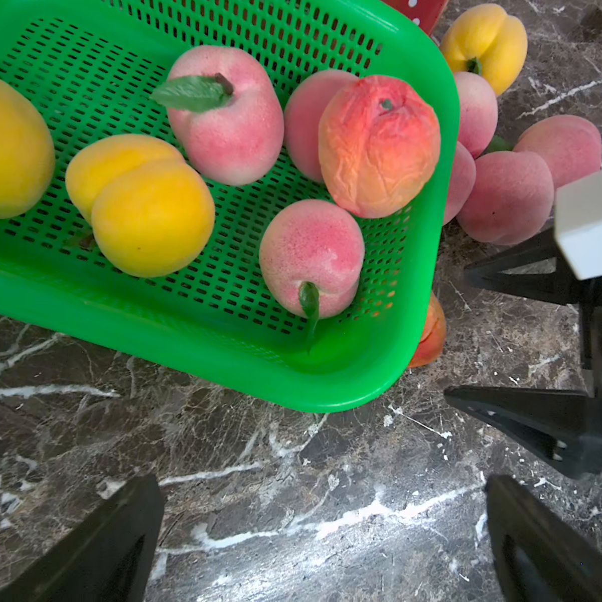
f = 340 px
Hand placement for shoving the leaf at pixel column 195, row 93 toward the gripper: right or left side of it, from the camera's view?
left
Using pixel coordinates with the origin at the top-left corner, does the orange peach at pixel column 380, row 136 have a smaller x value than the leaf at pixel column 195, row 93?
no
